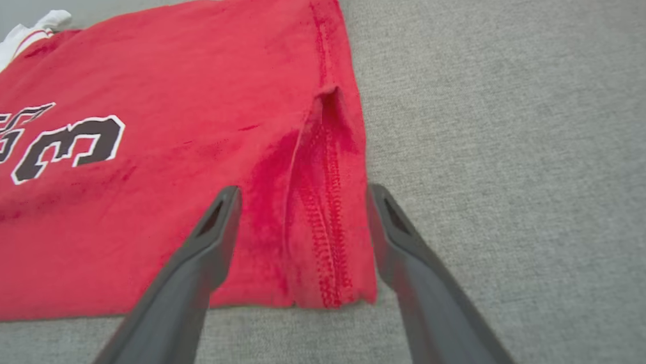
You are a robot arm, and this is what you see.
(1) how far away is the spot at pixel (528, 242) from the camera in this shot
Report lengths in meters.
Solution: 0.126m
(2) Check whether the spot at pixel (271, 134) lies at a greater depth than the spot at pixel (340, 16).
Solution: no
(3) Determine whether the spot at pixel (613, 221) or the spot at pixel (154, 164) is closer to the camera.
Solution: the spot at pixel (613, 221)
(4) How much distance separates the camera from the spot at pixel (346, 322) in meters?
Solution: 0.123m
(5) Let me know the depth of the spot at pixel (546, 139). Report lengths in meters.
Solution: 0.144m
